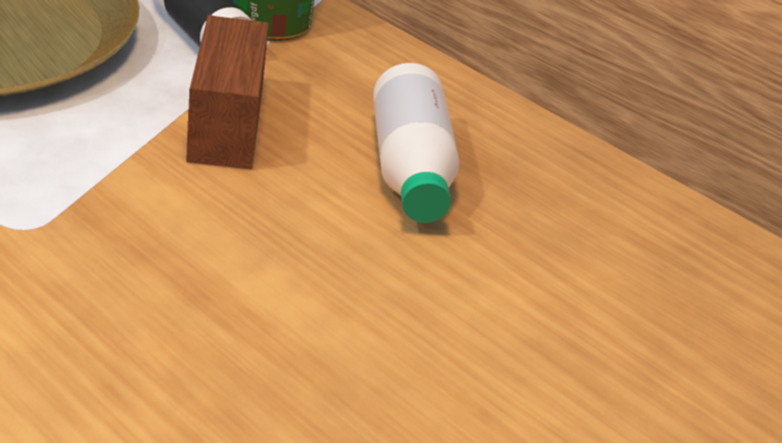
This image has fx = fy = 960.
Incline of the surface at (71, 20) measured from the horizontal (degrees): 0 degrees
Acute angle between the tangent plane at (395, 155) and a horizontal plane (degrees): 63 degrees
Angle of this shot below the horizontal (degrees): 36 degrees
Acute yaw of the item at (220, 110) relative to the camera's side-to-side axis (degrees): 88 degrees
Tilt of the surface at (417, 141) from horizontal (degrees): 30 degrees
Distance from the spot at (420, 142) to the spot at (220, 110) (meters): 0.13 m
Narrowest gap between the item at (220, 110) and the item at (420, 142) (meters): 0.08 m
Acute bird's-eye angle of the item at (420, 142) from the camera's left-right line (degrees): 86 degrees
